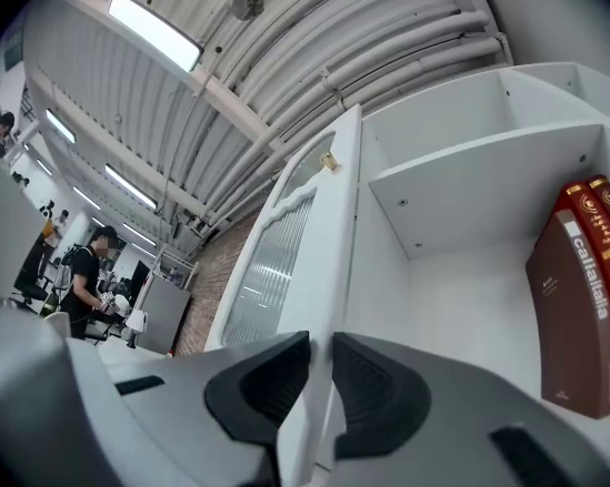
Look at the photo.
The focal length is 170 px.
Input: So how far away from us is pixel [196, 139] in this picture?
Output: ~1.65 m
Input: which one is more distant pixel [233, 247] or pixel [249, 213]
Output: pixel [249, 213]
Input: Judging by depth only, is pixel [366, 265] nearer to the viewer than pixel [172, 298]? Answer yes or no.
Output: yes
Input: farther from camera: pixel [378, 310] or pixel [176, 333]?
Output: pixel [176, 333]
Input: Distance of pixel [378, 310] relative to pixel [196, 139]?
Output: ~2.41 m
